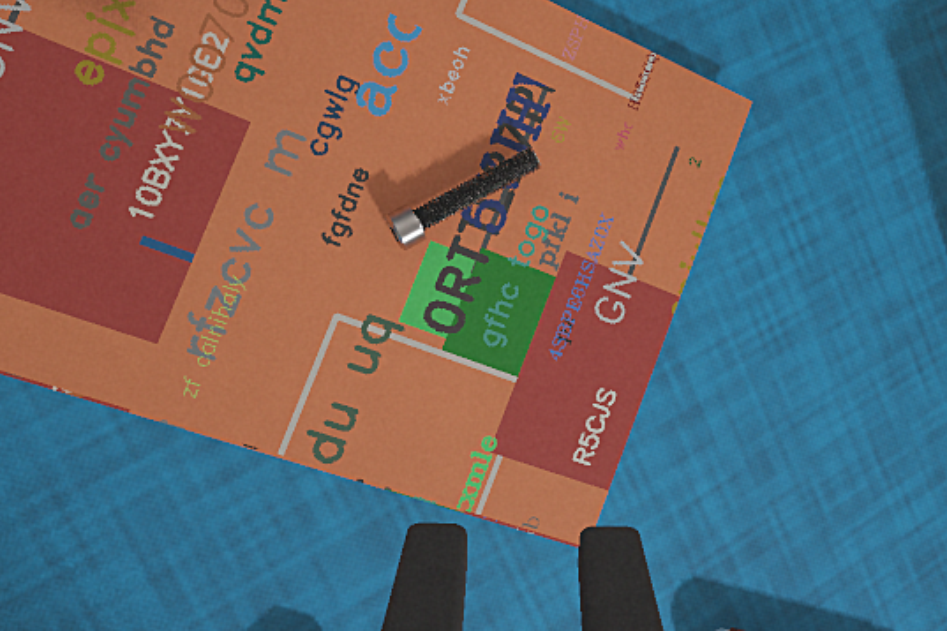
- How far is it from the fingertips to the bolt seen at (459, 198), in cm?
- 9.0 centimetres
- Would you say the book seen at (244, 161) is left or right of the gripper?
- left
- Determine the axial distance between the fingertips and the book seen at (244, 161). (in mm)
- 86 millimetres
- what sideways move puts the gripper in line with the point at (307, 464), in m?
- left 0.049 metres
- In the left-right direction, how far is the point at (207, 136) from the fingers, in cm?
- left 6.9 centimetres
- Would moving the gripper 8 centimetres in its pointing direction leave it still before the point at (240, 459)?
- no
